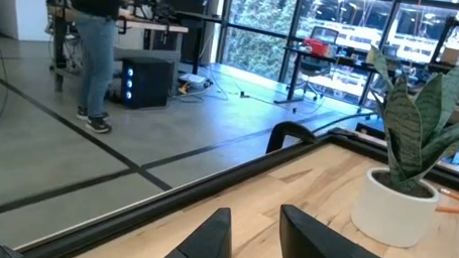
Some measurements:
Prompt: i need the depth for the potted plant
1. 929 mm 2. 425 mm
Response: 2. 425 mm

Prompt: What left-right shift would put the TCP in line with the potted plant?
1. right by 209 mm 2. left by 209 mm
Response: 1. right by 209 mm

